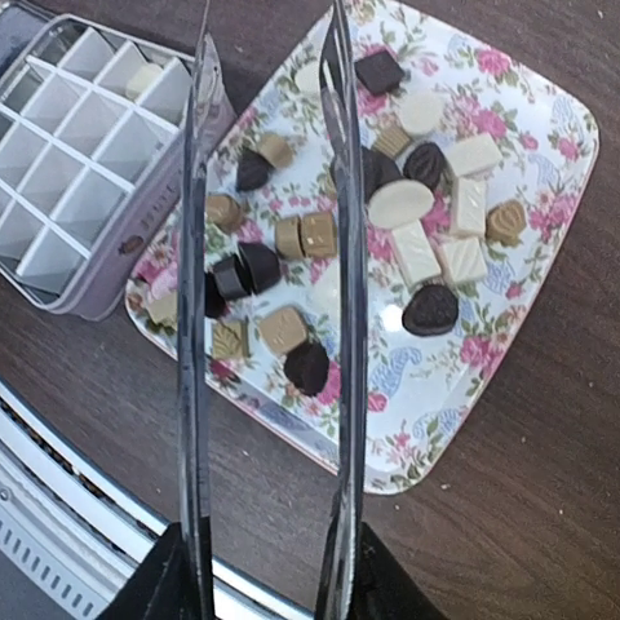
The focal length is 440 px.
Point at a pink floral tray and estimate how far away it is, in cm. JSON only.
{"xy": [428, 381], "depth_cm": 24.2}
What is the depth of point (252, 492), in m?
0.258
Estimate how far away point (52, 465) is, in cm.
28.5
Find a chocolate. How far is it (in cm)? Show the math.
Pixel: (430, 313)
Edges: (430, 284), (430, 335)
Size in pixels = 335 - 284 = 51 px
Actual size: about 2.8 cm
Depth = focal length * actual size / size in pixels = 440 * 2.8 / 51 = 24.2 cm
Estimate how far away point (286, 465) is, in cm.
25.7
